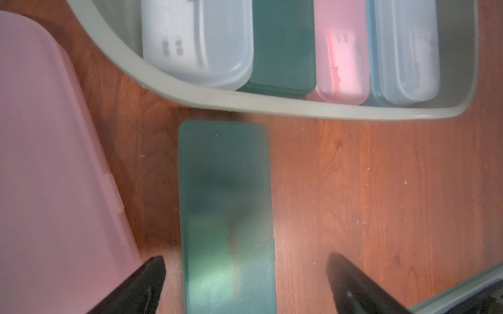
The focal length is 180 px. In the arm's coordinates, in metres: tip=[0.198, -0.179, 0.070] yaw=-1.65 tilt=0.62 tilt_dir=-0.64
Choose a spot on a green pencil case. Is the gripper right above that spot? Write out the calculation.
Green pencil case: pixel (226, 204)
Where the gripper would land: (229, 236)
Error right in the image ~ -0.003 m
Error up in the image ~ 0.022 m
Image right, in the arm's axes = (cos(yaw), sin(yaw)) = (cos(-1.65), sin(-1.65)) = (-0.079, -0.997)
Image up, in the arm's axes = (-sin(yaw), cos(yaw)) = (0.997, -0.079)
Move = error right * image right + error up * image up = -0.003 * (-0.079, -0.997) + 0.022 * (0.997, -0.079) = (0.022, 0.001) m
Goal = tip + move = (0.198, -0.179) + (0.022, 0.001) = (0.220, -0.178) m
Length of the move = sqrt(0.022**2 + 0.001**2) = 0.022 m
Lined up (within 0.02 m)? 0.022 >= 0.02, so no
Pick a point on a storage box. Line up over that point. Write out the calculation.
Storage box: pixel (272, 108)
Where the gripper would land: (229, 236)
Error right in the image ~ 0.013 m
Error up in the image ~ 0.077 m
Image right, in the arm's axes = (cos(yaw), sin(yaw)) = (cos(-1.65), sin(-1.65)) = (-0.079, -0.997)
Image up, in the arm's axes = (-sin(yaw), cos(yaw)) = (0.997, -0.079)
Move = error right * image right + error up * image up = 0.013 * (-0.079, -0.997) + 0.077 * (0.997, -0.079) = (0.076, -0.019) m
Goal = tip + move = (0.198, -0.179) + (0.076, -0.019) = (0.274, -0.198) m
Length of the move = sqrt(0.076**2 + (-0.019)**2) = 0.078 m
Lined up before moving (within 0.02 m)? 0.078 >= 0.02, so no
